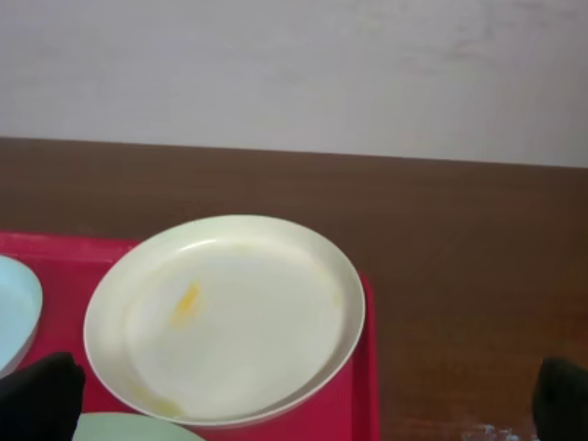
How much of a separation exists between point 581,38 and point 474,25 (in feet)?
0.410

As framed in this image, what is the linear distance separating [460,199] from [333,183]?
0.474 feet

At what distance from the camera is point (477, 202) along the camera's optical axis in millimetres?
522

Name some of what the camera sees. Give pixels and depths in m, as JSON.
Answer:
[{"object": "cream plate", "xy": [225, 317], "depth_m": 0.343}]

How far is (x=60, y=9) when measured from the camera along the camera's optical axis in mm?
574

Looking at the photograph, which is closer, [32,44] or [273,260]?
[273,260]

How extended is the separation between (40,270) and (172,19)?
1.102 feet

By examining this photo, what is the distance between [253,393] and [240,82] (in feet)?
1.374

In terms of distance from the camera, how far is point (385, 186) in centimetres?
55.1

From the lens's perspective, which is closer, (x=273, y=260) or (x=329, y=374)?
(x=329, y=374)

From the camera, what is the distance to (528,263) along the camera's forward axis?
420 mm

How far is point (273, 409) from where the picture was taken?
0.278 metres

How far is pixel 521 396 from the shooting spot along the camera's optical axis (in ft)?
0.976

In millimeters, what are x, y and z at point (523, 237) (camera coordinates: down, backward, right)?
(16, -459, 226)

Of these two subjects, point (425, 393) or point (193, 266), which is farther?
point (193, 266)

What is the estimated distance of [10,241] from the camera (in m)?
0.421

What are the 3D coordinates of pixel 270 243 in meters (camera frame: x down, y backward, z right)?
(0.018, -0.395, -0.019)

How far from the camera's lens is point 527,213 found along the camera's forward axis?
0.500m
